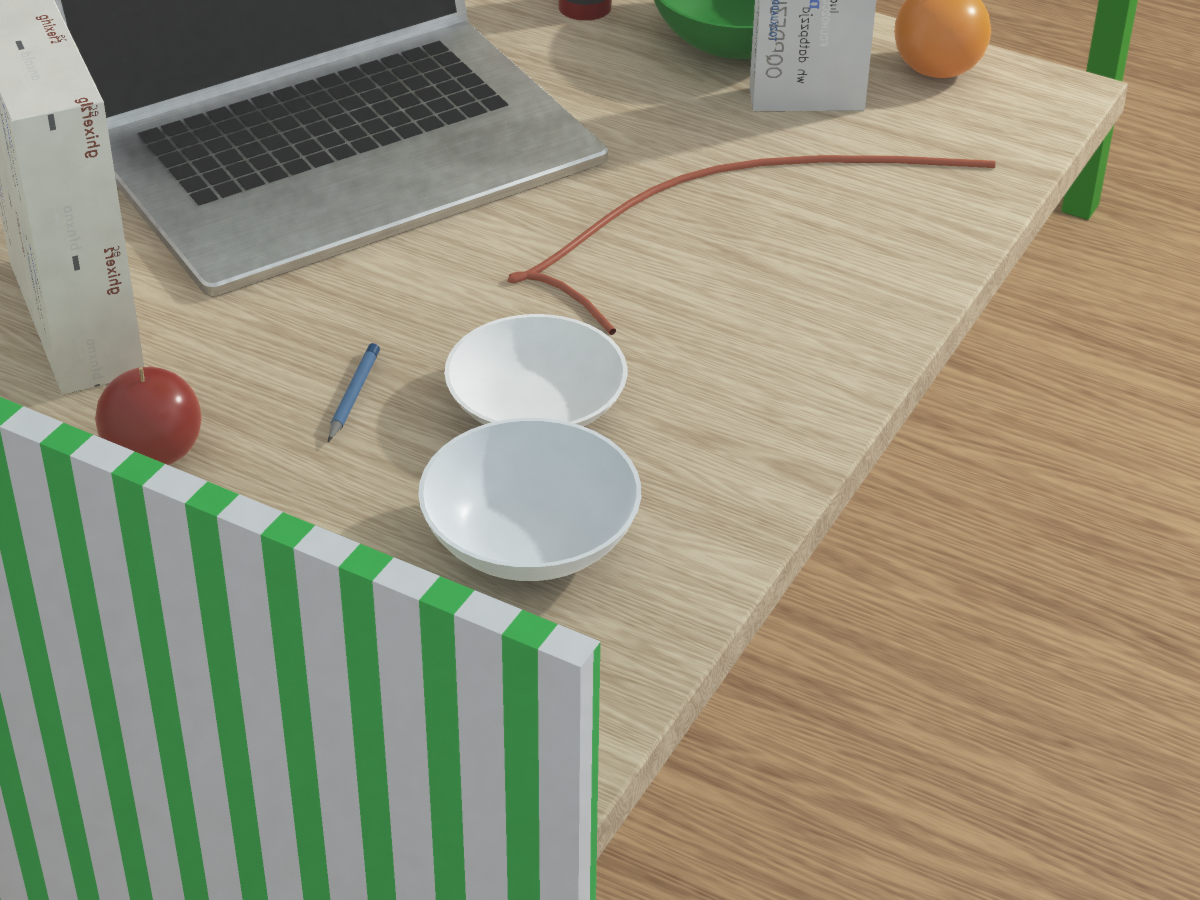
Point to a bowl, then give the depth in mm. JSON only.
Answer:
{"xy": [530, 497], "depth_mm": 1447}

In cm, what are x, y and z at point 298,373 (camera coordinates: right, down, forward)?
(-20.4, -5.2, 154.5)

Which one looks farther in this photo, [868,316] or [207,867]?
[868,316]

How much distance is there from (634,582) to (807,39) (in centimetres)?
55.2

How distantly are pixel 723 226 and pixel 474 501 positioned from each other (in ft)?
1.17

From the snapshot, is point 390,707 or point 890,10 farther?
point 890,10

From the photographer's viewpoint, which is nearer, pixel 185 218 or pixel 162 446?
pixel 162 446

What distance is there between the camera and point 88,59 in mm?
1719

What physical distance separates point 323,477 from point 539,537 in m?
0.15

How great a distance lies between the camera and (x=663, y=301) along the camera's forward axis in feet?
5.28

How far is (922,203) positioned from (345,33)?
1.583ft

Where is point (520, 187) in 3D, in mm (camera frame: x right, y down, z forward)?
(-59, -196, 1703)

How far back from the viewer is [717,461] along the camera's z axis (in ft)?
4.86

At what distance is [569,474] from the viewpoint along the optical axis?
4.751ft

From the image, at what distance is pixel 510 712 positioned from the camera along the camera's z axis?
1.16 m

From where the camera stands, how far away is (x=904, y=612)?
8.334 feet

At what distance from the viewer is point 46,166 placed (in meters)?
1.41

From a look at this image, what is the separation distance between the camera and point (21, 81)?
1.41 meters
